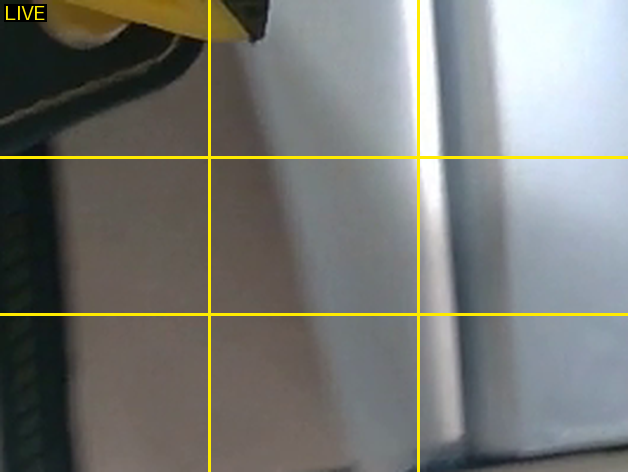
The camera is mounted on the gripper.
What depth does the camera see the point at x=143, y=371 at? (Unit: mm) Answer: The depth is 146 millimeters.
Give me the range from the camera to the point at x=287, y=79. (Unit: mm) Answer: It's 147 millimeters away.
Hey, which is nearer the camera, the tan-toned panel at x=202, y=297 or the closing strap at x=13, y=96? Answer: It's the closing strap.
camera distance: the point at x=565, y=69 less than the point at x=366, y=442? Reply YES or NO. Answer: NO.
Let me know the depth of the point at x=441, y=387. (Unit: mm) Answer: I'd estimate 149 millimeters.
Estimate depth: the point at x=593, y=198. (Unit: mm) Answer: Roughly 163 millimeters from the viewpoint.
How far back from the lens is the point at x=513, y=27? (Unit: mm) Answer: It's about 162 millimeters away.
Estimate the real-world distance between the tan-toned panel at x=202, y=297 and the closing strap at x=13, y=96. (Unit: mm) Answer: ~46 millimeters
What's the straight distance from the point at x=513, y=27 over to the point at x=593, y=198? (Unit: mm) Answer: That's roughly 33 millimeters.
